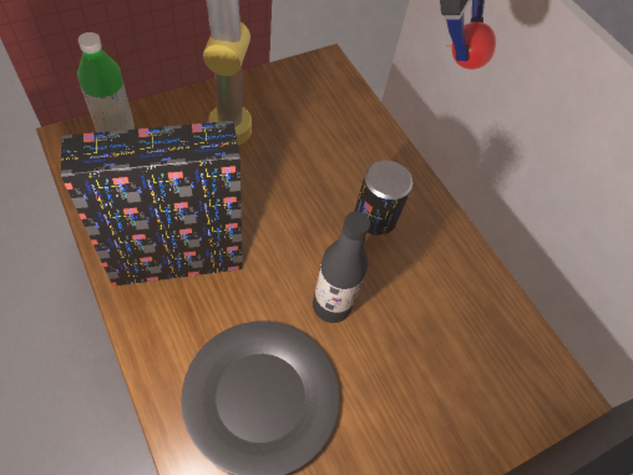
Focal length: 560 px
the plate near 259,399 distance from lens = 75.9 centimeters
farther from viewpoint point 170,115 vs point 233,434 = point 170,115
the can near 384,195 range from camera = 83.1 centimeters
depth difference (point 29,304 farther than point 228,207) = 79.4 centimeters
